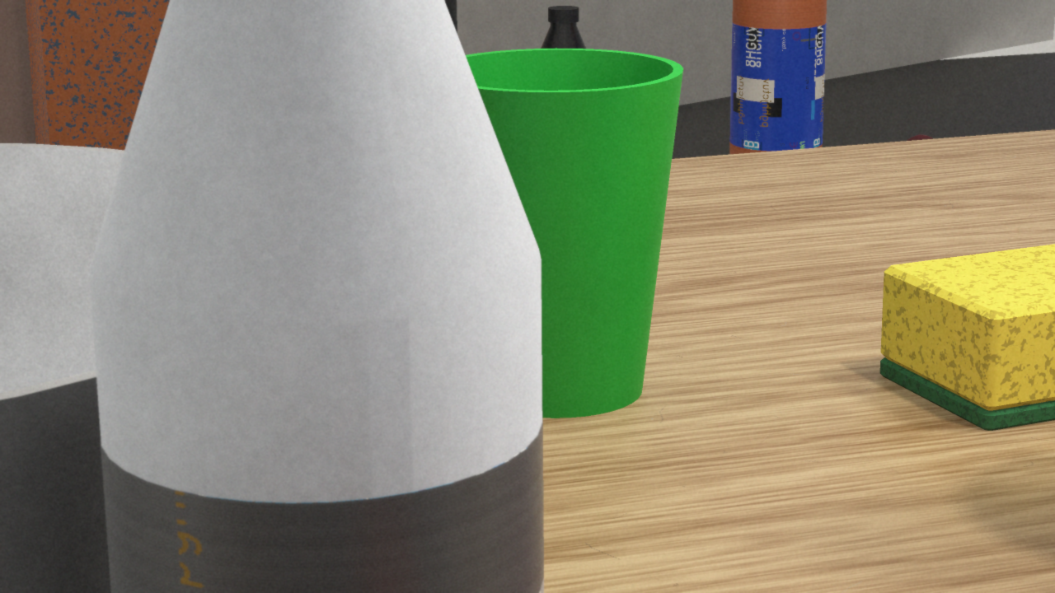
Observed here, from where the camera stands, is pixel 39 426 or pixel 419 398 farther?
pixel 39 426

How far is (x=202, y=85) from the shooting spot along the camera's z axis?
0.249 m

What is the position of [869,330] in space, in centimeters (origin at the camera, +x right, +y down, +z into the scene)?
(11.9, 1.2, 70.7)

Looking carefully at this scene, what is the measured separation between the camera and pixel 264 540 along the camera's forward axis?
0.828 feet

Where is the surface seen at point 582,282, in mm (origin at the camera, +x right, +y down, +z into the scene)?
(16, -4, 607)

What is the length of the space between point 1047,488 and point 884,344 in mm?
102

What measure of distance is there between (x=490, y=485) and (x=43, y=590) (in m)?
0.080

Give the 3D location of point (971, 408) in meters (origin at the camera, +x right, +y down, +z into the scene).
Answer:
(0.133, 0.034, 0.613)

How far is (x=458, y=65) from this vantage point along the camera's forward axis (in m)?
0.261

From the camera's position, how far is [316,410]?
24.8 cm

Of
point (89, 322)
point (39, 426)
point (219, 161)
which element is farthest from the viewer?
point (89, 322)

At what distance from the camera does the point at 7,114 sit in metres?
3.714

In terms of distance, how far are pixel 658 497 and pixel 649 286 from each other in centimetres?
8.9

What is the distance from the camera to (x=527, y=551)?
27.3 cm

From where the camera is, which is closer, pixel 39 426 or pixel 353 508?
pixel 353 508

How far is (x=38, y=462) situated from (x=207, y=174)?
69 mm

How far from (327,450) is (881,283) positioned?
1.770 feet

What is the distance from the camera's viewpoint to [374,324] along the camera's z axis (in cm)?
24.6

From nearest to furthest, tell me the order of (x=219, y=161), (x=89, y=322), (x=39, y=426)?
1. (x=219, y=161)
2. (x=39, y=426)
3. (x=89, y=322)

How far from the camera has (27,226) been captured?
18.22 inches

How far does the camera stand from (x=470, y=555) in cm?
26.1

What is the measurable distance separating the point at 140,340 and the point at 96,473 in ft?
0.185

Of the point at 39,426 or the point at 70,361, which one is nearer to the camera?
the point at 39,426
